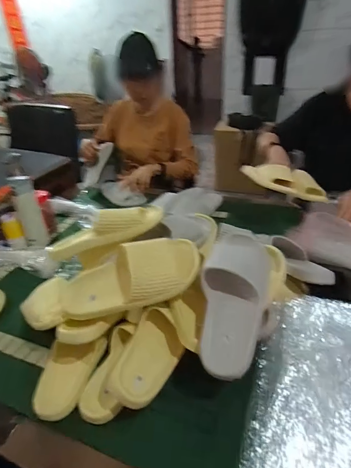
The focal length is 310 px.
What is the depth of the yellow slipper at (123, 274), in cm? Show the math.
Opposite edges: (63, 293), (200, 261)
Real size across the line of sight ≈ 25.1 cm
Size in the image = √((200 - 63)² + (293 - 261)²) = 141 px
Depth = focal length × real size / size in the image = 310 × 25.1 / 141 = 55.2 cm
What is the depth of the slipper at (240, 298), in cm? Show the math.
Opposite edges: (235, 233), (231, 380)
Real size across the line of sight ≈ 25.8 cm
Size in the image = √((235 - 231)² + (380 - 233)²) = 147 px
Depth = focal length × real size / size in the image = 310 × 25.8 / 147 = 54.4 cm
